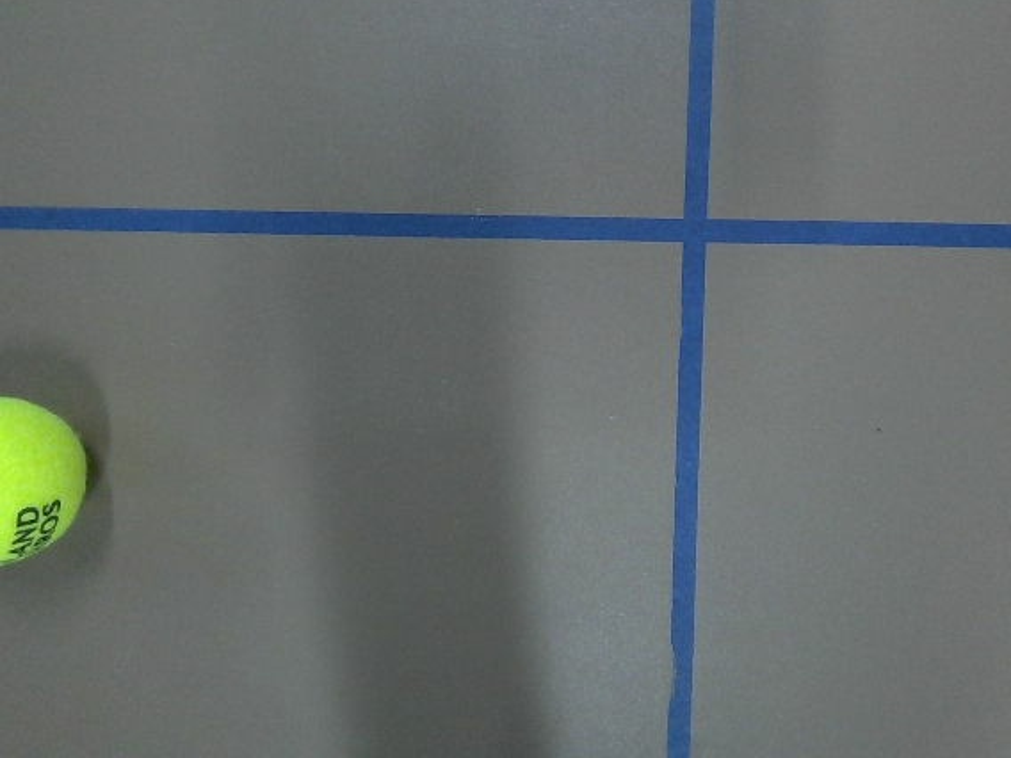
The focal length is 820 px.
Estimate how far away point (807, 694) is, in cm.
36.2
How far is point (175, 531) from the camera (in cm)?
36.7
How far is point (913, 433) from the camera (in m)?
0.355
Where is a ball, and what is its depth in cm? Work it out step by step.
Position in the image: (41, 451)
Edge pixels: (43, 408), (43, 548)
Apparent size = 548 − 408 = 140 px
Real size ≈ 5.6 cm
Distance from the camera = focal length × real size ÷ apparent size = 820 × 5.6 ÷ 140 = 32.8 cm
